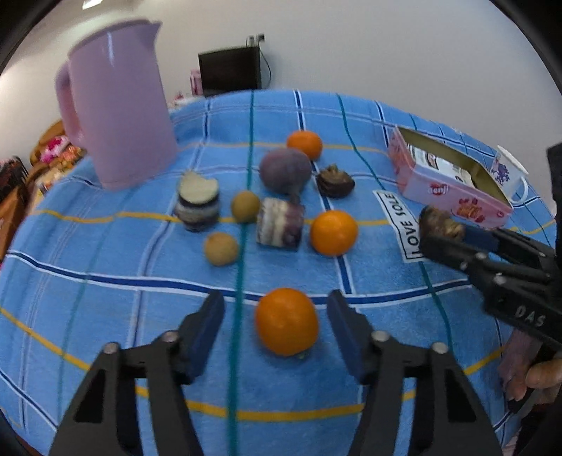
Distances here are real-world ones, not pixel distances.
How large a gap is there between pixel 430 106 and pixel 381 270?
1335 millimetres

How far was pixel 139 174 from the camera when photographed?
9.25 inches

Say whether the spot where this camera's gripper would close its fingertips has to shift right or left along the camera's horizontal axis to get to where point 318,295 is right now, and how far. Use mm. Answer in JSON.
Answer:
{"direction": "right", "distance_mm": 31}

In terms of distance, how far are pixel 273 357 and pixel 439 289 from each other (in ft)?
0.486

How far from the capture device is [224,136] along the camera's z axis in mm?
304

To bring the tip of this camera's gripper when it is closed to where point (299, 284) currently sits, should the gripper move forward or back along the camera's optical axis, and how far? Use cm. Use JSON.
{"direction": "forward", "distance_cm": 2.2}

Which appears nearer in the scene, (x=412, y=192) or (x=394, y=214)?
(x=394, y=214)

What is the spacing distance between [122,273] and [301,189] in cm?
18.4

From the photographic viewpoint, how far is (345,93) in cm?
113.6

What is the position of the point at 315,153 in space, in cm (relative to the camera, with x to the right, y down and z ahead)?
(5.2, -11.1, 25.5)

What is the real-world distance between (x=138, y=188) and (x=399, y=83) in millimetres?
1413

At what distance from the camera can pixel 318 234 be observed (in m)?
0.156

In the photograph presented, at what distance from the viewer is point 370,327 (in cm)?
8.0

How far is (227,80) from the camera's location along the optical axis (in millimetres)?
1466

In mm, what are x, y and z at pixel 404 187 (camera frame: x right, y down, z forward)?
(156, -63, 220)

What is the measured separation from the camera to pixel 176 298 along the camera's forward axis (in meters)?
0.138

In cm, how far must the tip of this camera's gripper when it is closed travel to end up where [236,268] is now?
4.4

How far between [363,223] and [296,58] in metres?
1.616

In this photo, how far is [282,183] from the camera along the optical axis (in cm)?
19.5

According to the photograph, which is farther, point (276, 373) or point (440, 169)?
point (440, 169)

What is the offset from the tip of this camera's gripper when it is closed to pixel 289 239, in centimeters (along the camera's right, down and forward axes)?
(1.1, -3.6, 2.5)

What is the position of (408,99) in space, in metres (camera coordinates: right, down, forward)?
(0.800, -0.846, 0.890)

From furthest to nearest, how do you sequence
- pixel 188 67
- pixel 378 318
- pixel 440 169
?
pixel 188 67 → pixel 440 169 → pixel 378 318

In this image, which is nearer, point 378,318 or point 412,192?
point 378,318

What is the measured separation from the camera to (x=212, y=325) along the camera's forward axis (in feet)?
0.295

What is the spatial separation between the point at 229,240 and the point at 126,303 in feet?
0.321

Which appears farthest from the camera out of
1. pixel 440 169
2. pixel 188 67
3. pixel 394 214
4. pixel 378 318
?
pixel 188 67
